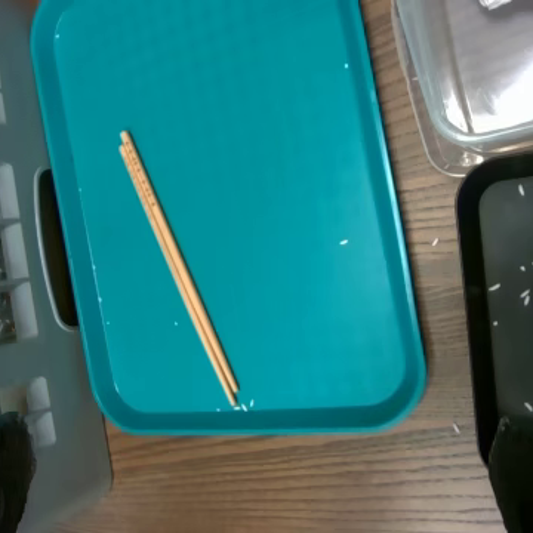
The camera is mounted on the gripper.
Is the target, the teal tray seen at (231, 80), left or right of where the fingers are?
Easy: left.
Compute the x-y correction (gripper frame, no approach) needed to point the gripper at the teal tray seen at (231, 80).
Move 2.4 cm to the left and 4.7 cm up.
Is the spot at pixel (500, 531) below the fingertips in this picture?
Yes.
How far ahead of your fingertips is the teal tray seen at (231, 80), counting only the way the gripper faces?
Something like 31.9 cm.
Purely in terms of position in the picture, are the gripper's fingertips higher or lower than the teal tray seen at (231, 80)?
In the picture, the gripper's fingertips appear lower than the teal tray seen at (231, 80).
